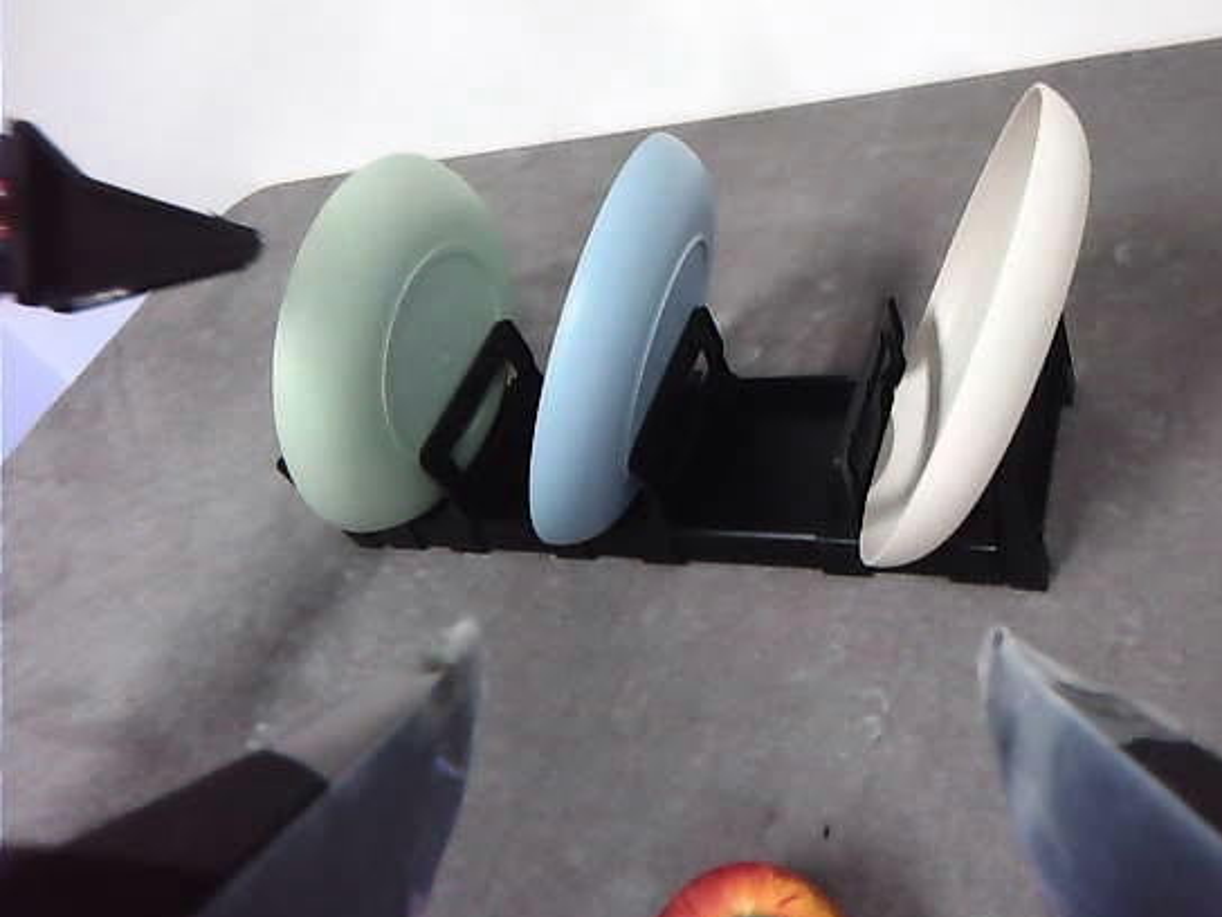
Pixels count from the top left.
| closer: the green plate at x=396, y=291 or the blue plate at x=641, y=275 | the blue plate |
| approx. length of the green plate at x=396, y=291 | 7 inches |
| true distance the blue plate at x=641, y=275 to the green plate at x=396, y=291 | 6 inches |
